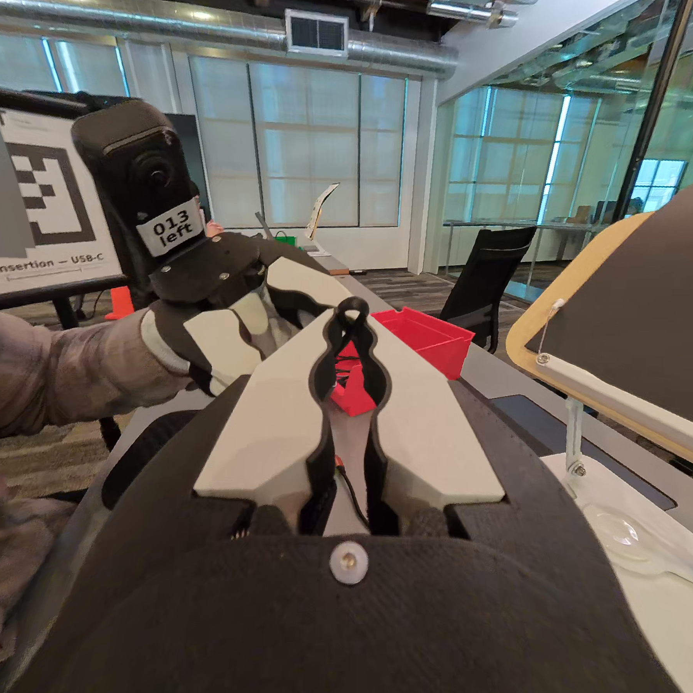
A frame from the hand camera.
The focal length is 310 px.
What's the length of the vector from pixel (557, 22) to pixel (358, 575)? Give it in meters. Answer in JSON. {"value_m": 4.30}
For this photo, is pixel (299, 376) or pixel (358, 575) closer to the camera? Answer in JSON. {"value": "pixel (358, 575)"}
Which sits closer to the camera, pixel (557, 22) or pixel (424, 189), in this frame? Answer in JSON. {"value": "pixel (557, 22)"}
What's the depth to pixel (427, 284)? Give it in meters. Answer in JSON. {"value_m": 4.71}
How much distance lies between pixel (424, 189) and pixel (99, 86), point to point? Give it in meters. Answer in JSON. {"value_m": 4.38}
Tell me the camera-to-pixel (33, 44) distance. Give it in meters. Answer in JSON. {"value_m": 3.52}
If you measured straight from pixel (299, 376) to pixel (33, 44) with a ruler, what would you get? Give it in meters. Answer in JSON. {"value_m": 5.92}
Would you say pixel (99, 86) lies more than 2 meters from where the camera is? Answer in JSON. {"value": true}
